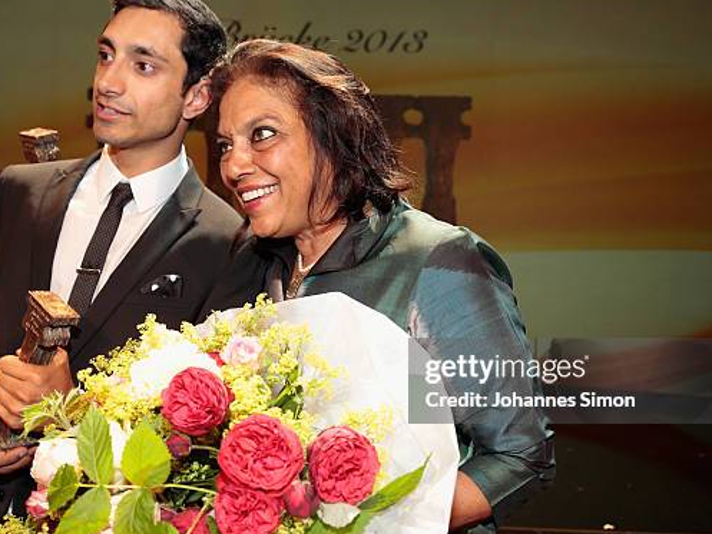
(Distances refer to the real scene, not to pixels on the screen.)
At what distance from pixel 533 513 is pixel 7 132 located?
4.67 m

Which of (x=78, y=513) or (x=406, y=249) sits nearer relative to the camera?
(x=78, y=513)

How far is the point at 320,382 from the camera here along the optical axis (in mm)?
1409

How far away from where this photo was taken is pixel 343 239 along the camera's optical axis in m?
1.83

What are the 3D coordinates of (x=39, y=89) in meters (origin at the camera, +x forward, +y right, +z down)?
(7.41, -2.18, -1.22)

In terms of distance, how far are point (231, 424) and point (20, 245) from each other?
0.95 meters

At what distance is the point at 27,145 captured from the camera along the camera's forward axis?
241 centimetres

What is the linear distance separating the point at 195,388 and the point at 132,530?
18 cm

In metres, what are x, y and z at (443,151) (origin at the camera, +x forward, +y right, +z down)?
(6.51, 0.52, -0.69)

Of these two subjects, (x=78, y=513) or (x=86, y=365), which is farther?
(x=86, y=365)

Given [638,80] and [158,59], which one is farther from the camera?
[638,80]

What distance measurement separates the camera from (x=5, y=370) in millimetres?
1772

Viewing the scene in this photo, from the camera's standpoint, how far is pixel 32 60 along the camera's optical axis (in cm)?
739

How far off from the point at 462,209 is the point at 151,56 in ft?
18.0

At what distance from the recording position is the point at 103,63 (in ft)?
6.98

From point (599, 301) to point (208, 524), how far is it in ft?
21.2

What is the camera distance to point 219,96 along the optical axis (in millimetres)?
1905

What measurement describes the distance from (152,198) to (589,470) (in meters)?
3.99

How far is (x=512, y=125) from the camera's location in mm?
7493

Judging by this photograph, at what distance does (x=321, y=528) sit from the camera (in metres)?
1.34

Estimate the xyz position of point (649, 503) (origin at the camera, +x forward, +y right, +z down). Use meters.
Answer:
(5.02, 1.35, 1.09)

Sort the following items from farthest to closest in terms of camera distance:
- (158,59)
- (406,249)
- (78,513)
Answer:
(158,59) → (406,249) → (78,513)

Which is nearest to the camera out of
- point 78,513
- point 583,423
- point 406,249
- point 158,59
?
point 78,513
